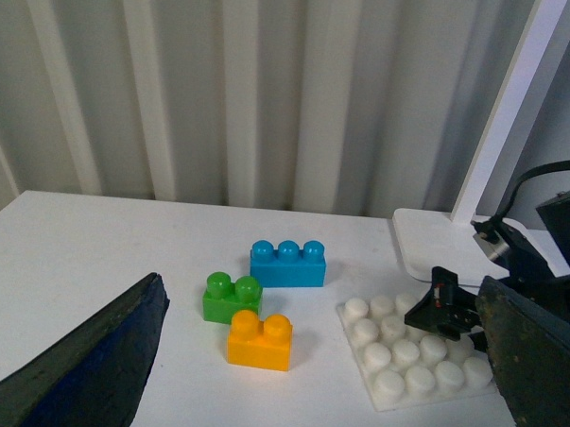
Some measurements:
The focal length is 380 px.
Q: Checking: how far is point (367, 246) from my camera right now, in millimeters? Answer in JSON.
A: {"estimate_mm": 593}
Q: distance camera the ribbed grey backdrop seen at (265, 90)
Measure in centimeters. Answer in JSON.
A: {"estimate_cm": 60.0}
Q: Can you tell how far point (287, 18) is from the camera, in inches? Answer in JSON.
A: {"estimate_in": 21.8}
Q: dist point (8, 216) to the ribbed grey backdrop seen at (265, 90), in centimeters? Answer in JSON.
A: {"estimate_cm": 45.5}
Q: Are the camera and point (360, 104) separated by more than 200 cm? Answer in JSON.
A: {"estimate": false}
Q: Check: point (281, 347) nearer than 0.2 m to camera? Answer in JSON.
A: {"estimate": false}
